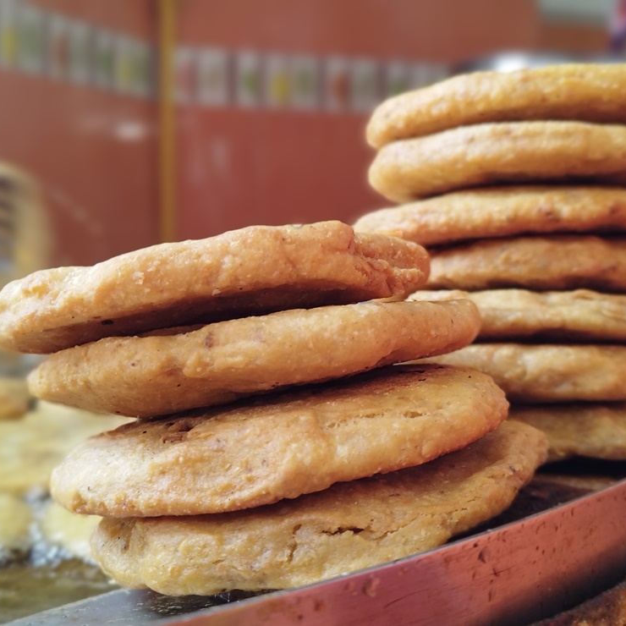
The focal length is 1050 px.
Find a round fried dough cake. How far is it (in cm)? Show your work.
Location: (280, 445)
Edges: (51, 491), (502, 397)
Span in pixels = √((502 - 51)² + (491 - 397)²) = 461 px
Actual span ≈ 9.8 cm
Distance = focal length · actual span / span in pixels = 1050 · 9.8 / 461 = 22.3 cm
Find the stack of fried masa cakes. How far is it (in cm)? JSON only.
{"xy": [265, 409], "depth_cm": 23.0}
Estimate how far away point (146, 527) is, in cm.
23.1
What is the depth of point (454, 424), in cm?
22.5
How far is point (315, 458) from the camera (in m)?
0.213
